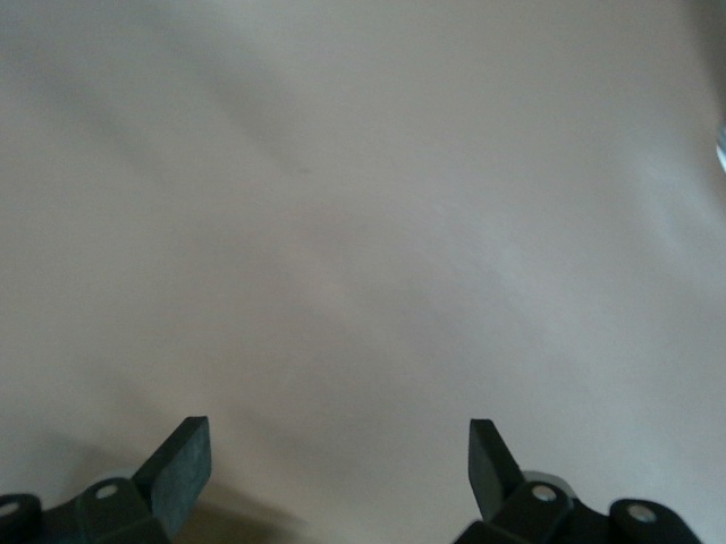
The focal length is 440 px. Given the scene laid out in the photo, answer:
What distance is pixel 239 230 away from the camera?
342 mm

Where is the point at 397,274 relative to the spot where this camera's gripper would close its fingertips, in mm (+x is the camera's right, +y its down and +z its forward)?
(36, -64, 204)

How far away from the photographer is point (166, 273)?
1.147 ft

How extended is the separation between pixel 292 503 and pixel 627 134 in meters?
0.463

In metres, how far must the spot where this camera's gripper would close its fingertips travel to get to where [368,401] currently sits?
0.257

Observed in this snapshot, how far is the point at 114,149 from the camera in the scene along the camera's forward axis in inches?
12.26

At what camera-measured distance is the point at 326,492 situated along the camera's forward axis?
17.87 inches

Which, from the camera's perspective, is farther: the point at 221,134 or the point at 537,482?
the point at 221,134

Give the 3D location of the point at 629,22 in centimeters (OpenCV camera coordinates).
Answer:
(18.7, -18.2, 31.1)

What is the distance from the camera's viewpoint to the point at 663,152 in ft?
1.146

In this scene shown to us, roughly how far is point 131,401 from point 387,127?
32.5 cm

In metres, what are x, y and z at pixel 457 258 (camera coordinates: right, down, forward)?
(0.076, -0.015, 0.368)

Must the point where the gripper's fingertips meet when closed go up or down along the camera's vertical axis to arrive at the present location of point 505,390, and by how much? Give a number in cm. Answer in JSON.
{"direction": "down", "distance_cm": 4.8}

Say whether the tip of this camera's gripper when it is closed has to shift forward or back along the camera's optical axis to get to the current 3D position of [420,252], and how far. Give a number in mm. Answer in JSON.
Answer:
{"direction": "forward", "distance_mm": 198}

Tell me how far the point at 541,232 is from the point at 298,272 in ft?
0.669

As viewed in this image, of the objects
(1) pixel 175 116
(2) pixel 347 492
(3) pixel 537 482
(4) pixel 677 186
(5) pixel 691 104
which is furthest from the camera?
(2) pixel 347 492

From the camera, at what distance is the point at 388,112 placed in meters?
0.319

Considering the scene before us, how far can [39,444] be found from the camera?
400 mm

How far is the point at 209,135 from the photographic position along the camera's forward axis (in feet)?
1.030

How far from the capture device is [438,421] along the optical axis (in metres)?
0.431

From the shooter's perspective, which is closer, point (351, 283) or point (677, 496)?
point (351, 283)

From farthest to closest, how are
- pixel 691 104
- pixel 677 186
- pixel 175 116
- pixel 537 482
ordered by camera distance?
pixel 677 186 > pixel 691 104 > pixel 175 116 > pixel 537 482

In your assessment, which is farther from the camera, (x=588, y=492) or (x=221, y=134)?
(x=588, y=492)

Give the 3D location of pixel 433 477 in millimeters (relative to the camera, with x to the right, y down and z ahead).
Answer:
(71, 211, 459)

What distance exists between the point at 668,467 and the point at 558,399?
0.587ft

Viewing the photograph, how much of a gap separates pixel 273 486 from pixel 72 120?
369 millimetres

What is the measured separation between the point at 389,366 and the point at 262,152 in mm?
215
